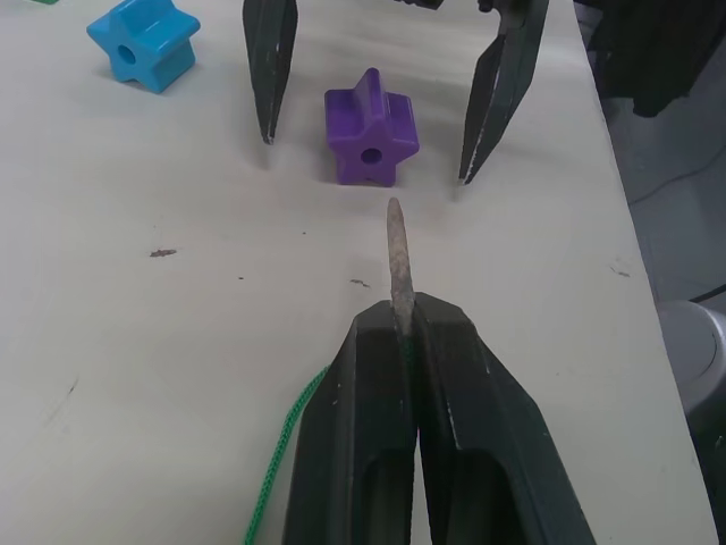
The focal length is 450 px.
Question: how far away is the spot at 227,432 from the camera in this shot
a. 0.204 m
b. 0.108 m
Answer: b

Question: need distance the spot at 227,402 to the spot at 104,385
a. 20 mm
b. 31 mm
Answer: b

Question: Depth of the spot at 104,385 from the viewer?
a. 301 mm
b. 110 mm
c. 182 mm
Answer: b

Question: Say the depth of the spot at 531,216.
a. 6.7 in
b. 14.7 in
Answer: a

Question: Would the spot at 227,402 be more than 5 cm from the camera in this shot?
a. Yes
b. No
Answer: a

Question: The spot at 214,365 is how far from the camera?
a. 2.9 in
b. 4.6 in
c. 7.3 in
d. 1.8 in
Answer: b

